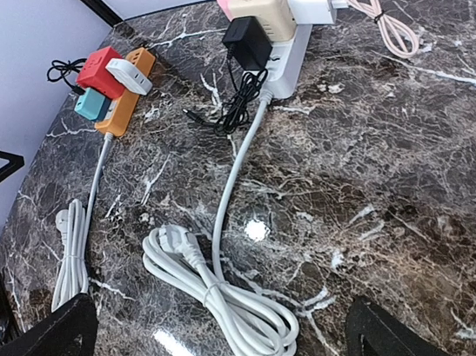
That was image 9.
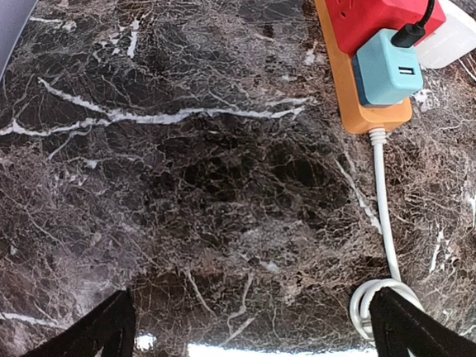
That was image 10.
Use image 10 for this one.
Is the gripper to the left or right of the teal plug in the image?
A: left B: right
A: left
